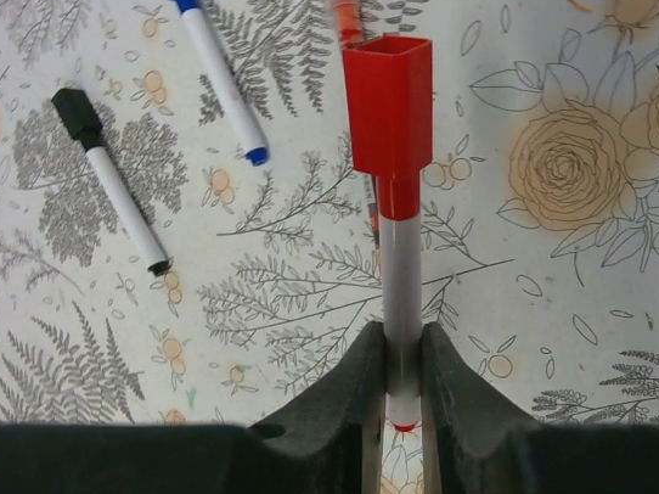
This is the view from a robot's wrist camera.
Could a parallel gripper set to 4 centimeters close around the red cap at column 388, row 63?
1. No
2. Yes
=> 2
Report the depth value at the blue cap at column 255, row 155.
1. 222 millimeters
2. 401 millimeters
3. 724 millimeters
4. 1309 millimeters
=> 1
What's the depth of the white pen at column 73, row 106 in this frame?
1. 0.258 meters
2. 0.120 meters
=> 1
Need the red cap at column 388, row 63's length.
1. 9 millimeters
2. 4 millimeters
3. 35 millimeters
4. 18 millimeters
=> 3
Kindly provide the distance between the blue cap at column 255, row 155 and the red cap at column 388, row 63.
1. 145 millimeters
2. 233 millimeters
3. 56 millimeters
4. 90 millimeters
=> 1
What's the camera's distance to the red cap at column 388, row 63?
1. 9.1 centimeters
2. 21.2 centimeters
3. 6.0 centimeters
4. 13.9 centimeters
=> 1
